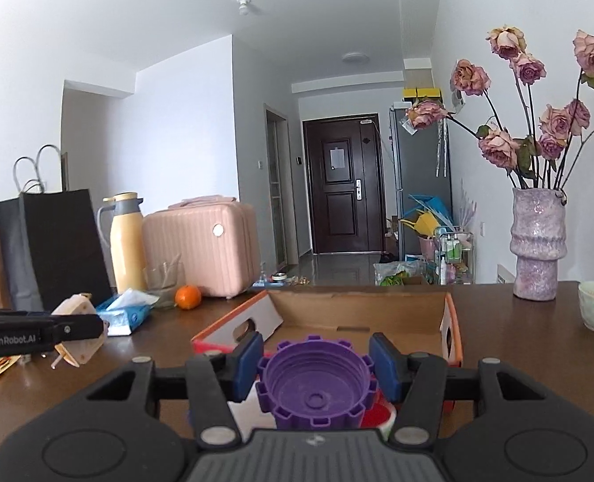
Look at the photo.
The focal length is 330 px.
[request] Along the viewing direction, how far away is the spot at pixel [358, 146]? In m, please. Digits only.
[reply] 4.75
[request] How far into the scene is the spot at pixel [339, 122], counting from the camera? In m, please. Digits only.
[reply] 4.76
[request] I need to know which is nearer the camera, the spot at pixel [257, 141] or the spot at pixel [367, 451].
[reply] spot at pixel [367, 451]
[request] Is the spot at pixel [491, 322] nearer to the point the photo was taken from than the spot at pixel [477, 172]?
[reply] Yes.
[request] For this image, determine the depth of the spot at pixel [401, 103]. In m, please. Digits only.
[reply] 2.93
